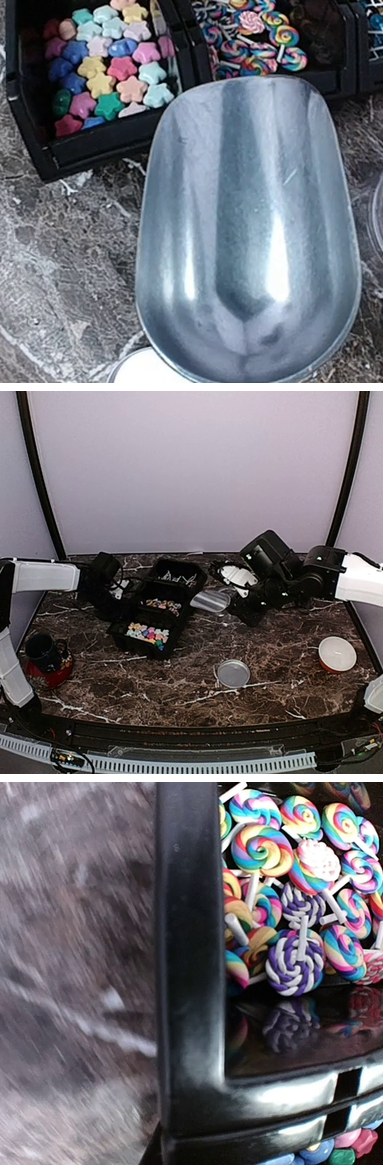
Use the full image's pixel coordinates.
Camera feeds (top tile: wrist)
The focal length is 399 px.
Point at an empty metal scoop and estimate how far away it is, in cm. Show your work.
Location: (247, 226)
Endpoints: (136, 294), (358, 263)
Size in pixels = sqrt((358 - 136)^2 + (294 - 263)^2) = 224 px
Physical size: about 6.0 cm
Depth = focal length * physical size / size in pixels = 399 * 6.0 / 224 = 10.7 cm
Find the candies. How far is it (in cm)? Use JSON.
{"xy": [107, 63], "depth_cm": 30.4}
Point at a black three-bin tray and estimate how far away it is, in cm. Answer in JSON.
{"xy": [103, 145], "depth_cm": 25.4}
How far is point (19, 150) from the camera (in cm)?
29.5
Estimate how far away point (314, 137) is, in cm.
11.9
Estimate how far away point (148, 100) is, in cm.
29.4
